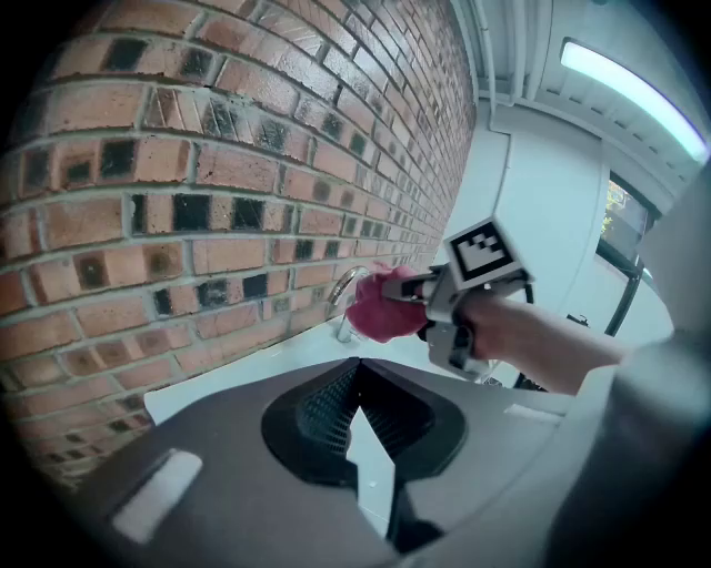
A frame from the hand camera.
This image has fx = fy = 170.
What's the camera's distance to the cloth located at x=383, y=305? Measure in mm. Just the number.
242
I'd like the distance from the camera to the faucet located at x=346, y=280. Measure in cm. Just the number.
33.0
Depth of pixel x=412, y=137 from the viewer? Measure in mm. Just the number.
418
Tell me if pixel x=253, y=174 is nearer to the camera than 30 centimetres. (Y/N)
Y
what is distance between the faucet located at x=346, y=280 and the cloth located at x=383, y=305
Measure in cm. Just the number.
11.4
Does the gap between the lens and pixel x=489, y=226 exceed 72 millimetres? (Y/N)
Y
